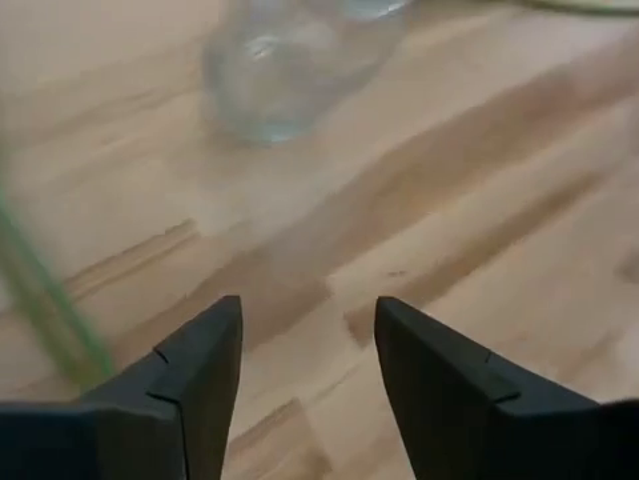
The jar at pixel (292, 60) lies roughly 0.171 metres from the fingertips.
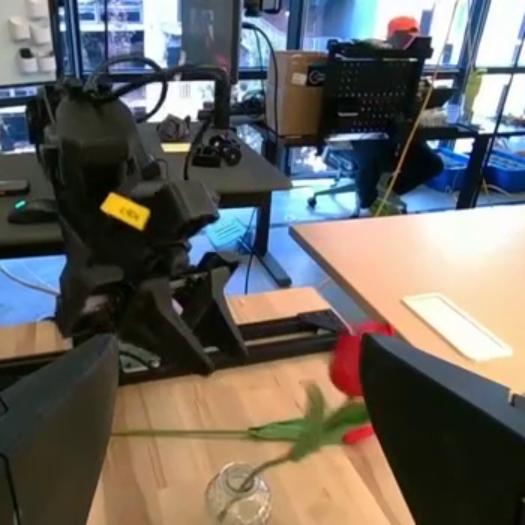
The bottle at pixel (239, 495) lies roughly 0.352 metres from the fingertips.
